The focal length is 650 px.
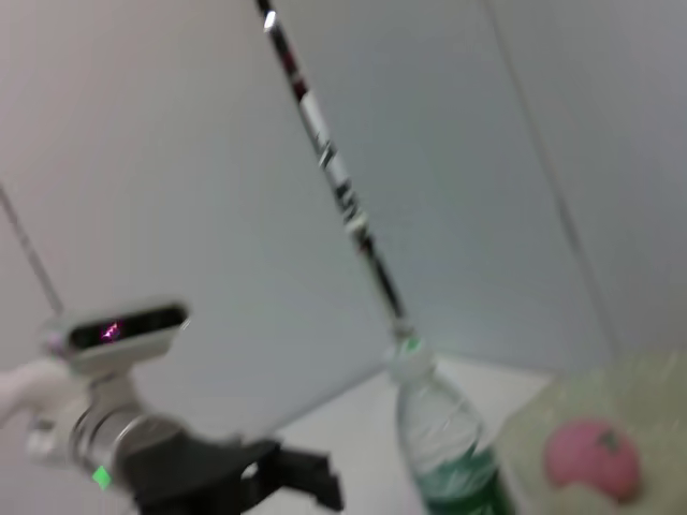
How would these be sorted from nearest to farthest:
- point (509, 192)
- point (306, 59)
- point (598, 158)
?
point (598, 158) < point (509, 192) < point (306, 59)

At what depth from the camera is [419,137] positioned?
75.8 centimetres

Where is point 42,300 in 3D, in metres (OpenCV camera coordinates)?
(-0.378, 0.051, 0.805)

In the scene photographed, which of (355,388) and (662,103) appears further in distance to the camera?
(355,388)

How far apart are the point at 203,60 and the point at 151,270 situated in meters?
0.293

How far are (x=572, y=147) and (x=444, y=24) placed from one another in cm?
18.1

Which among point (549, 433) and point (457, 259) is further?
point (457, 259)

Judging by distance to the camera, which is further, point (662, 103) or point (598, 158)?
point (598, 158)

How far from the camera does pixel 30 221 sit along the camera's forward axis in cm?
79.7

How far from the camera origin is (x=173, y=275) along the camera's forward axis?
0.869m

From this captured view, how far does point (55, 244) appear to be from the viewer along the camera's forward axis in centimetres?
80.9

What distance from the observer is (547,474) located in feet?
1.609

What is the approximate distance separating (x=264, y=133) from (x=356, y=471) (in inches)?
18.95

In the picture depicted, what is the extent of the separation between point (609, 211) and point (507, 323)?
24.6 centimetres

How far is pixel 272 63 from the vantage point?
93.4 centimetres

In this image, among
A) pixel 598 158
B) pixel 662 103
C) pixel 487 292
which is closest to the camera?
pixel 662 103

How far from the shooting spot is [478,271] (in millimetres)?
780

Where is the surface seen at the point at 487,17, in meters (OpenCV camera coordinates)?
(0.123, -0.217, 0.587)

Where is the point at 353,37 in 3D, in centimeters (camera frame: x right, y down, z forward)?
(0.3, -26.7, 78.5)

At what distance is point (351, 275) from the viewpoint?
984 mm

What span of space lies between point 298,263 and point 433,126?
12.42 inches

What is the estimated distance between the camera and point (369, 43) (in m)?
0.762

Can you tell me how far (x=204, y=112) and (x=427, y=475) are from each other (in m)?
0.624
